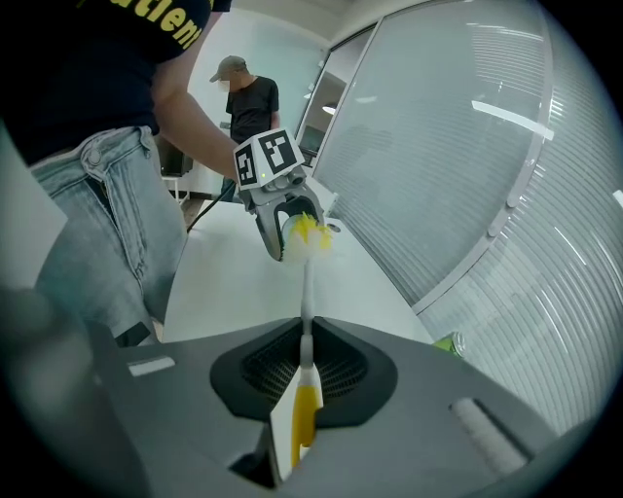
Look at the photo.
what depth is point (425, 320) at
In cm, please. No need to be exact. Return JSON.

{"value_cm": 39}

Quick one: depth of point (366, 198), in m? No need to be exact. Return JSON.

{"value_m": 0.66}

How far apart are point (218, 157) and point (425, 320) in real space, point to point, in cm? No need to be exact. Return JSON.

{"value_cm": 72}

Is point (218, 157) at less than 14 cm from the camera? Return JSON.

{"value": false}

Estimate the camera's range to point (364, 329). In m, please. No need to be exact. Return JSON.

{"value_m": 0.08}

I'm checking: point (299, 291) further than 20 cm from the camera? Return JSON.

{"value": true}

